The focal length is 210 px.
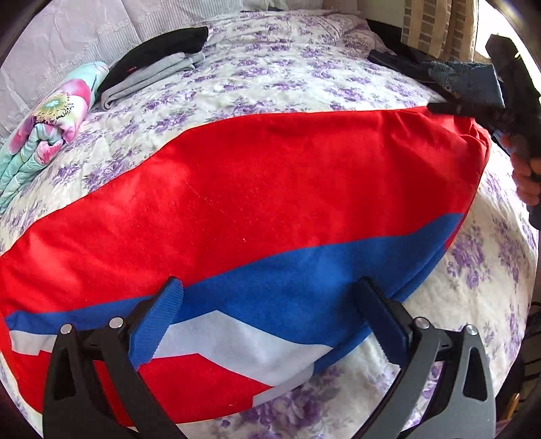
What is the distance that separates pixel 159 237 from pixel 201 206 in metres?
0.033

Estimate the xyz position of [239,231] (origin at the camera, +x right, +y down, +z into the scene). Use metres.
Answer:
(-0.017, 0.006, 0.119)

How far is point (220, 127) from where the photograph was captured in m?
0.159

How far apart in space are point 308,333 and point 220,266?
0.058 meters

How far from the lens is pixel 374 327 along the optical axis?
78 mm

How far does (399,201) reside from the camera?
0.124m

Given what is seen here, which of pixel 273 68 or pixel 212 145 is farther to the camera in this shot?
pixel 273 68

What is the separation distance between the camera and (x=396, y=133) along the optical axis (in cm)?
16.0

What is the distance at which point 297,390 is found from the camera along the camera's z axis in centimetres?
7.4

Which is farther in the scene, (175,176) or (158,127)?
(158,127)

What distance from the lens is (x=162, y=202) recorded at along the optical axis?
128 millimetres

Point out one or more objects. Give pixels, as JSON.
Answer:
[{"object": "flowery rolled blanket", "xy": [44, 128]}]

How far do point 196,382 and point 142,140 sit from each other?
0.780 feet

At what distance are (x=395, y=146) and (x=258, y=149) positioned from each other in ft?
0.396

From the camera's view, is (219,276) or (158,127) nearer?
(219,276)

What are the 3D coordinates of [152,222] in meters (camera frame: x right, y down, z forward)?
(-0.075, 0.000, 0.121)

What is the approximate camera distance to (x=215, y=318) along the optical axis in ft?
0.306

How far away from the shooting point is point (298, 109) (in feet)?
0.661
